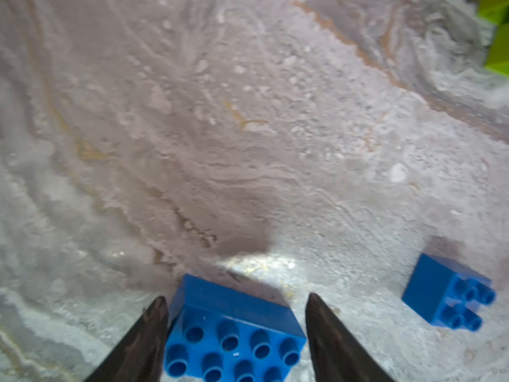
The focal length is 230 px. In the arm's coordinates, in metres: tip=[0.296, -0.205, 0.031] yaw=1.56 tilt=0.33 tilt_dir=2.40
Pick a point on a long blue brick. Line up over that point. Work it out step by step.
Long blue brick: at (232, 331)
Going straight down, the gripper lands at: (229, 275)
Gap right in the picture ≈ -0.004 m
Gap up in the picture ≈ -0.008 m
Picture right, in the arm's axes = (cos(yaw), sin(yaw)) = (cos(1.56), sin(1.56)) = (0.011, 1.000)
Picture up, in the arm's axes = (-sin(yaw), cos(yaw)) = (-1.000, 0.011)
Move = gap right × picture right + gap up × picture up = -0.004 × (0.011, 1.000) + (-0.008) × (-1.000, 0.011) = (0.008, -0.004) m
Target = tip + move = (0.296, -0.205) + (0.008, -0.004) = (0.304, -0.209) m
Distance to move = √(0.008² + (-0.004)²) = 0.009 m
Already lined up (within 0.02 m)? 0.009 < 0.02, so yes
